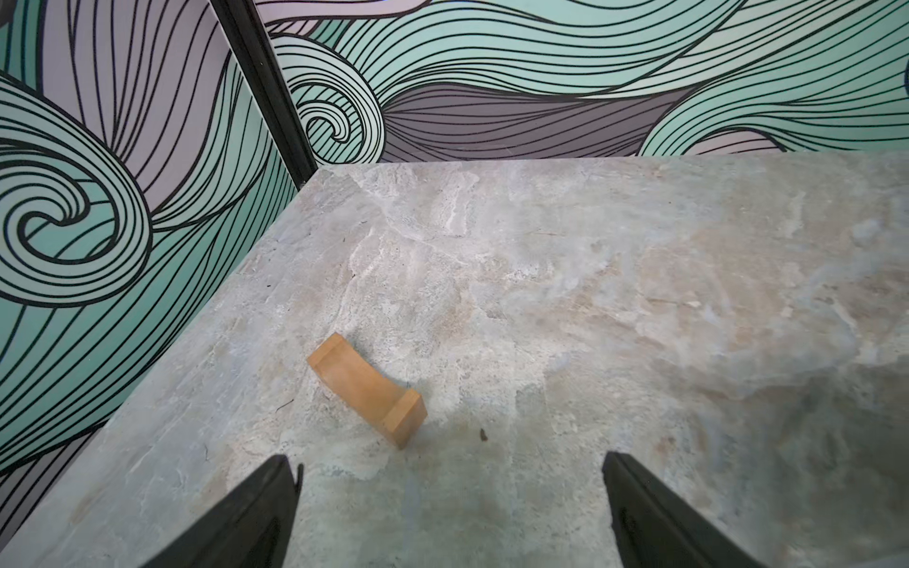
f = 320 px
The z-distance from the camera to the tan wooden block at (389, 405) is 7.2 in.
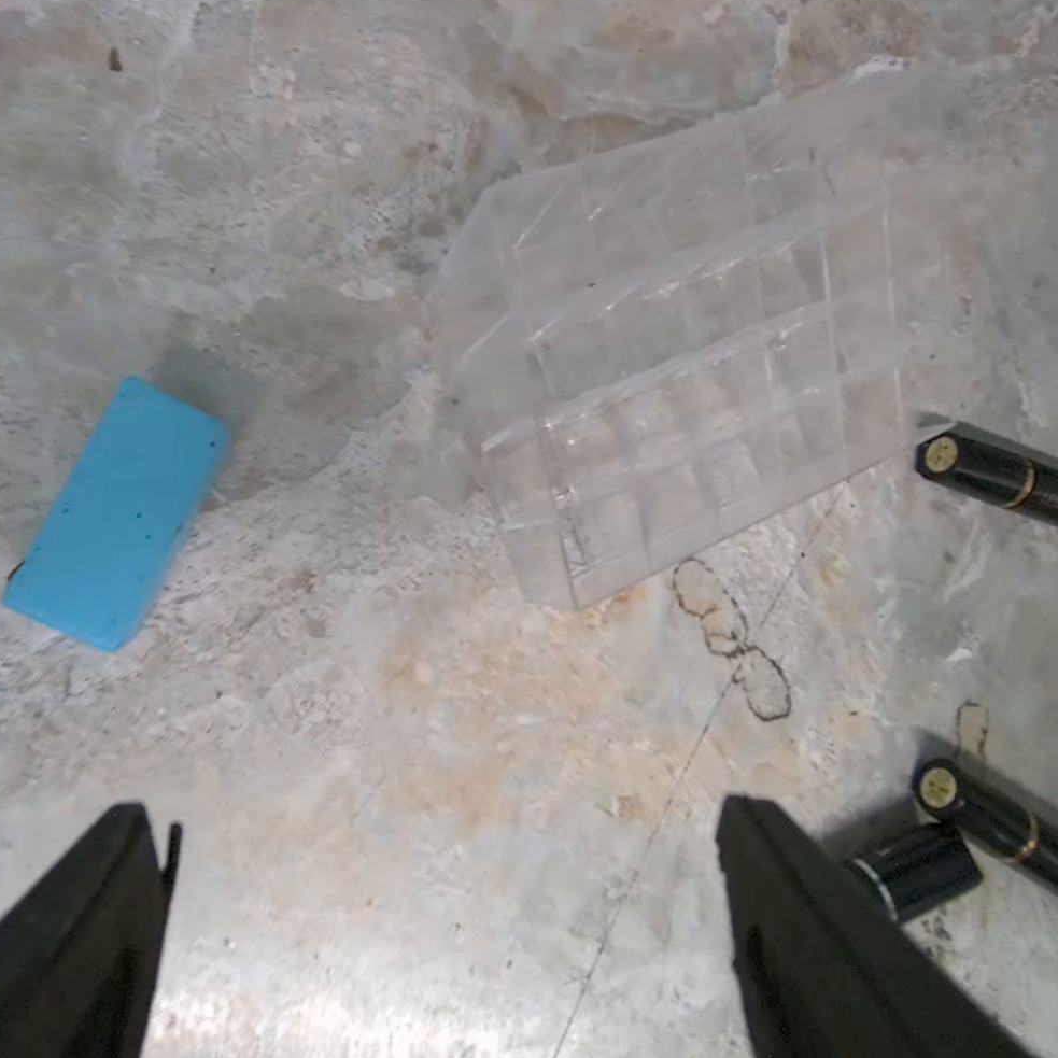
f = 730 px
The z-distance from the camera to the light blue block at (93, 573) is 6.6 in.
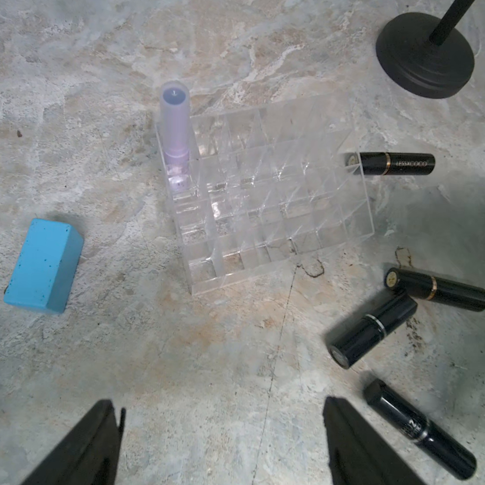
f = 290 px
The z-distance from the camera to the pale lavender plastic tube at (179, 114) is 6.3 in.
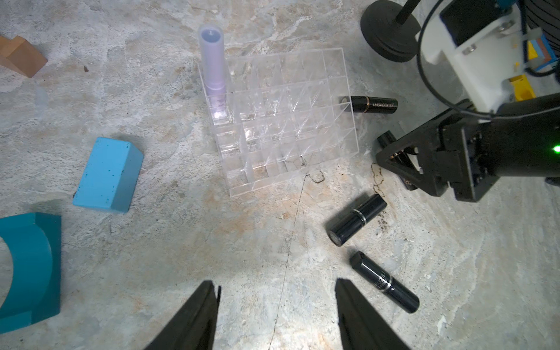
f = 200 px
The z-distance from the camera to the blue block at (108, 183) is 6.4 in.
